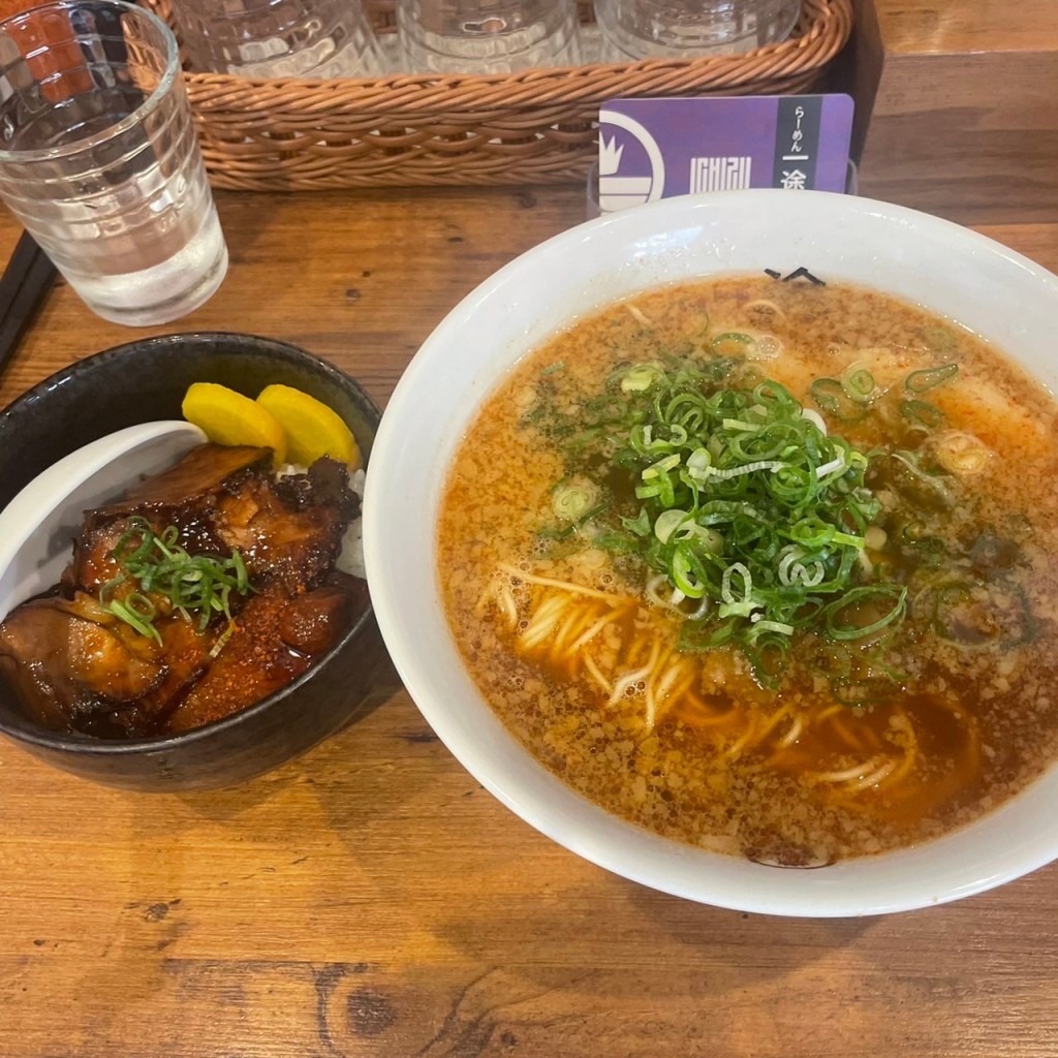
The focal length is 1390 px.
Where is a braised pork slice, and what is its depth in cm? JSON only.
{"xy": [265, 652], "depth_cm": 38.2}
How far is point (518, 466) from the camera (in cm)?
40.6
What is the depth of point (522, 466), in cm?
40.6
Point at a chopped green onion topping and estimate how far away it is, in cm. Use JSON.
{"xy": [752, 514], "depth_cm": 36.8}
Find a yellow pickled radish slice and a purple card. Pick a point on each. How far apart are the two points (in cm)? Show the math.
Yellow pickled radish slice: at (309, 427), depth ≈ 42.0 cm
Purple card: at (719, 145), depth ≈ 45.1 cm
Difference across the image ≈ 15.9 cm
Depth difference = 45.1 - 42.0 = 3.1 cm
Total distance = √(difference across the image² + depth difference²) = √(15.9² + 3.1²) = 16.2 cm
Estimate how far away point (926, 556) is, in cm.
38.0
